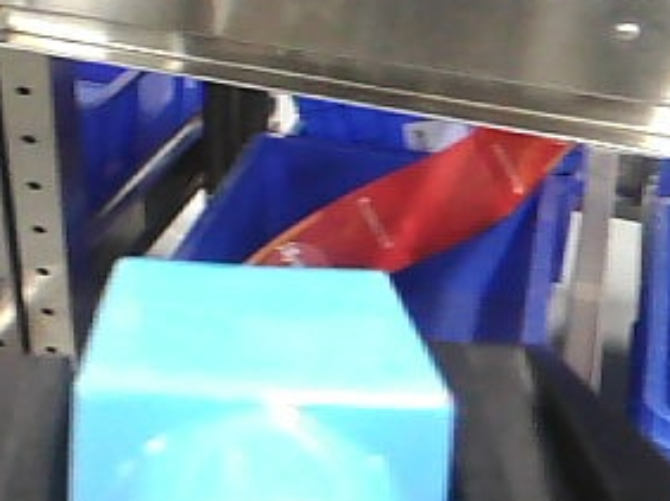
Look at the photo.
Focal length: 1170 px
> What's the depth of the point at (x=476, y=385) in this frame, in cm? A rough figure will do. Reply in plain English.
In this image, the depth of the point at (x=476, y=385) is roughly 11 cm.
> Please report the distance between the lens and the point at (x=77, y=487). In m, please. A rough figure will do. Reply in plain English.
Measured from the camera, the point at (x=77, y=487) is 0.09 m away.
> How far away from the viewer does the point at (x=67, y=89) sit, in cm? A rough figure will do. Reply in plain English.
The distance between the lens and the point at (x=67, y=89) is 91 cm.
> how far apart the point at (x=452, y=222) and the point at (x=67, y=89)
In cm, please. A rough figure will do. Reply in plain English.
Between the point at (x=452, y=222) and the point at (x=67, y=89), the distance is 41 cm.
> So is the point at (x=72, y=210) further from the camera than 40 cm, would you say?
yep
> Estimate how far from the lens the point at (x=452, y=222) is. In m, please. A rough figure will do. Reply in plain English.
The point at (x=452, y=222) appears at a camera distance of 1.16 m.
